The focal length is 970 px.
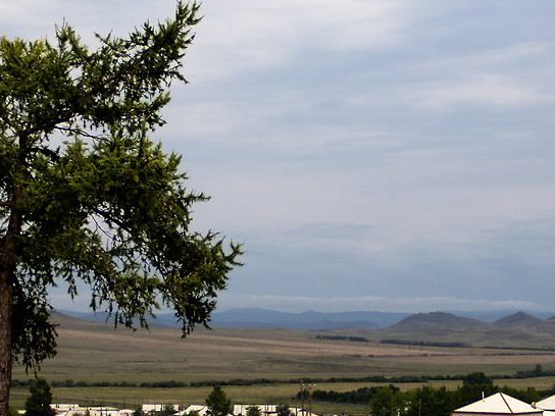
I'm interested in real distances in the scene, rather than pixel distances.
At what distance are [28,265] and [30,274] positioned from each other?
451 mm

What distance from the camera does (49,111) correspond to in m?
19.6

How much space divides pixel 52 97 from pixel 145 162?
2.80 meters

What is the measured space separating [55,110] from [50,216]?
8.03 ft

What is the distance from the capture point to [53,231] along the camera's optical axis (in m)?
18.8

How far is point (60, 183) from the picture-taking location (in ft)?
60.2

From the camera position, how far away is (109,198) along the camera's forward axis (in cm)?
1858

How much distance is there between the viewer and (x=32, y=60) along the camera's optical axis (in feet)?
64.0

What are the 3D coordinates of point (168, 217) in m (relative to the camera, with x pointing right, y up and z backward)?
(-2.18, -0.19, -19.43)

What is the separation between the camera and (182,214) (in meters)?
19.6

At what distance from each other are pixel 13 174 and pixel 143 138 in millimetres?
2695

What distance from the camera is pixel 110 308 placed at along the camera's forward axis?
1931cm

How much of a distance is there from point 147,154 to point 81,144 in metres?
1.53

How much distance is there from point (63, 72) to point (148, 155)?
9.99ft

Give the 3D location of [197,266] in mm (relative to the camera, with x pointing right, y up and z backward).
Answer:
(-1620, -1184, -19619)

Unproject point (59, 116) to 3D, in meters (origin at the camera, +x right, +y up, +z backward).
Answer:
(-4.47, 1.88, -19.81)

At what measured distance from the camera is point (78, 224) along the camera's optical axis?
18765 mm

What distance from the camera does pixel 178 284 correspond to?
62.7 feet
